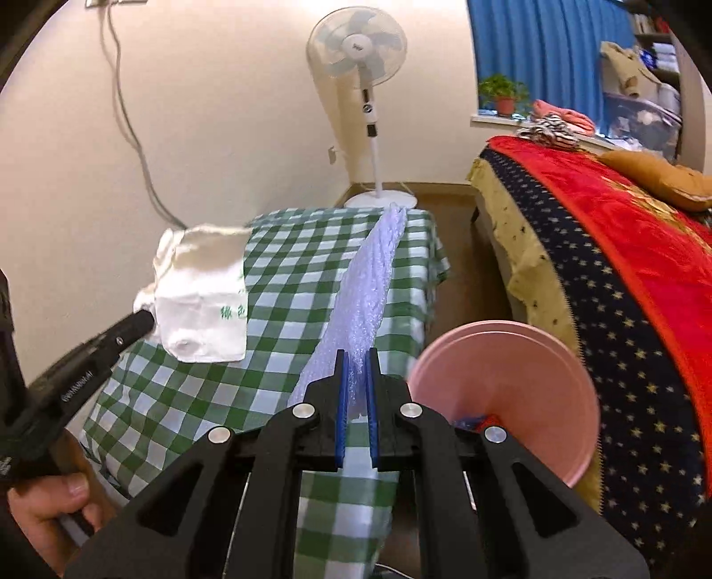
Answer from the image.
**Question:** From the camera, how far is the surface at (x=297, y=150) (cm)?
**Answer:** 94

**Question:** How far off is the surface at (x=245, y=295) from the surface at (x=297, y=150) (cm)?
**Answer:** 92

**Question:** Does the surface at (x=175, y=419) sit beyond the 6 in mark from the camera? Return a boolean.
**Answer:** True

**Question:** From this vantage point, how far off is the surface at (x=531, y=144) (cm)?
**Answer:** 67

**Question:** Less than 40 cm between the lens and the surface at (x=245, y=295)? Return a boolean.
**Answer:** True

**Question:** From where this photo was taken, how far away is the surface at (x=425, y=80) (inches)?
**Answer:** 43

